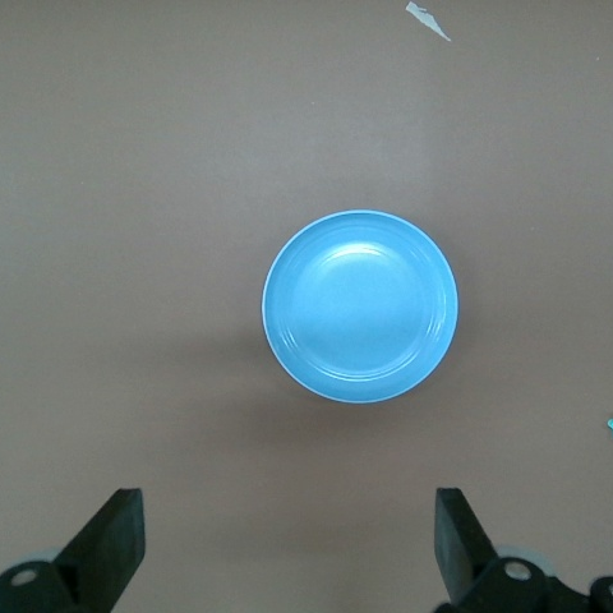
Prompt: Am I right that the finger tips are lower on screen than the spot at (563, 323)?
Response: Yes.

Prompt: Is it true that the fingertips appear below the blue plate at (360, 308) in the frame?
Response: Yes.

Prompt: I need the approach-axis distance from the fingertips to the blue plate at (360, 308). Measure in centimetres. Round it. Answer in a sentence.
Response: Ignoring sideways offset, the blue plate at (360, 308) is ahead of the fingertips along the gripper's axis by 36cm.

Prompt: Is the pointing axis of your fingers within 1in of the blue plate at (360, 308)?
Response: No

